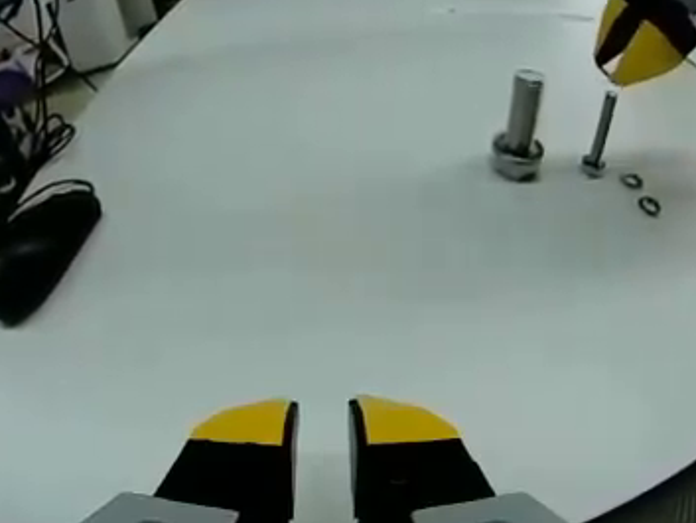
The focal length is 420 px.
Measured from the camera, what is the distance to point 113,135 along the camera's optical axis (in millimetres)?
345

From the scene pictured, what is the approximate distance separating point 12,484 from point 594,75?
580 mm

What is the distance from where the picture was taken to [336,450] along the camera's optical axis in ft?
0.51

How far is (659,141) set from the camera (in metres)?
0.28

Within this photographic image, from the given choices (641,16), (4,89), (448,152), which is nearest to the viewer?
(641,16)

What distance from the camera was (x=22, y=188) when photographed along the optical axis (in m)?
0.31

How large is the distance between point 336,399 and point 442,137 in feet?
0.68

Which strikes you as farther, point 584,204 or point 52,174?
point 52,174

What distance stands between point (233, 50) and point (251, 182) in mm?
293

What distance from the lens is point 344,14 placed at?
0.53 meters

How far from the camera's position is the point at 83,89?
2.49 m

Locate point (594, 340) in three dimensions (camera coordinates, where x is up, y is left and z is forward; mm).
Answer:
(-41, -120, 175)

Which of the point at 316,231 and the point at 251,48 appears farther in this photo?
the point at 251,48

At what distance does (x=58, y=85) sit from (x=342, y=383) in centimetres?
382.3

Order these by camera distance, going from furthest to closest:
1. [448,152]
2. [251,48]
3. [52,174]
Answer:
1. [251,48]
2. [52,174]
3. [448,152]

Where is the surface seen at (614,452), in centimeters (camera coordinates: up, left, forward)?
(-8.5, -11.4, 13.8)

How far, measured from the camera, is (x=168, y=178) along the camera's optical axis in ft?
0.94

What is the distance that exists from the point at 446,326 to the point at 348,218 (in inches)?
3.54

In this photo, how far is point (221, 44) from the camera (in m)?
0.48

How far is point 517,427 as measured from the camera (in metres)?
0.15

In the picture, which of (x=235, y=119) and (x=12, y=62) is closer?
(x=235, y=119)

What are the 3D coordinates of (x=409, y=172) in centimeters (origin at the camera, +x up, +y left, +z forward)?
(5.7, -4.1, 26.8)

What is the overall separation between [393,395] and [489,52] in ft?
1.29
